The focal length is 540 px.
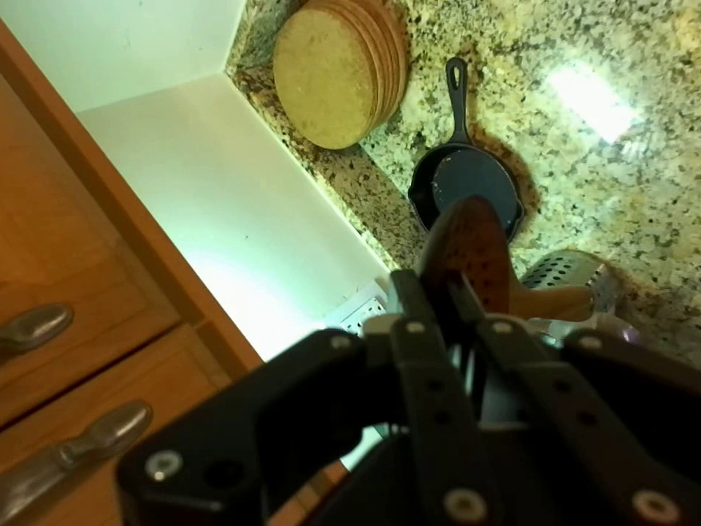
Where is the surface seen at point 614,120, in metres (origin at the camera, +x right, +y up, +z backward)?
(0.273, 0.148, -0.564)

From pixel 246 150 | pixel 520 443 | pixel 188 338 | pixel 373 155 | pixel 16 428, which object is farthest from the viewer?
pixel 373 155

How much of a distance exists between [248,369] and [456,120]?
51.2 cm

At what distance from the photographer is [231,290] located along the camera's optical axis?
0.62m

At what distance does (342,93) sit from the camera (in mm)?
673

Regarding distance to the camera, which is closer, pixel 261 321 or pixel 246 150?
pixel 261 321

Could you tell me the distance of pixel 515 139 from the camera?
0.64 metres

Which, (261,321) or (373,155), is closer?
(261,321)

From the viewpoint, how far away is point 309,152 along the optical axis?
2.474ft

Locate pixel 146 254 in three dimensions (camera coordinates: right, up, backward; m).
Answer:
(-0.098, 0.004, -0.254)

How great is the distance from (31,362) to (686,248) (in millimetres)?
605

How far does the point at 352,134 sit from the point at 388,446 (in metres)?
0.64

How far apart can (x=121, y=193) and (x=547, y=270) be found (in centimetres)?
49.7

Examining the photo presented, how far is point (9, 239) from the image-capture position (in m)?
0.22

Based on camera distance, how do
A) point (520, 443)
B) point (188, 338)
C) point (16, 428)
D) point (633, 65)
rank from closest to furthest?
point (520, 443) < point (16, 428) < point (188, 338) < point (633, 65)

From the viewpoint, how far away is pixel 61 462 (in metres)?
0.17

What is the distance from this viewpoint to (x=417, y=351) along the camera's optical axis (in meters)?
0.11

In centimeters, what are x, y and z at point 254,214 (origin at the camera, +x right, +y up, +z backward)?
(-12.4, 6.3, -68.8)

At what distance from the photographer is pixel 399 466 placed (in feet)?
0.28

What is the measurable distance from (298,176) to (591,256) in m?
0.39

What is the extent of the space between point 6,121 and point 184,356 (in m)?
0.14

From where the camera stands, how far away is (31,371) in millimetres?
198

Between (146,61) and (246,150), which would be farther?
(246,150)
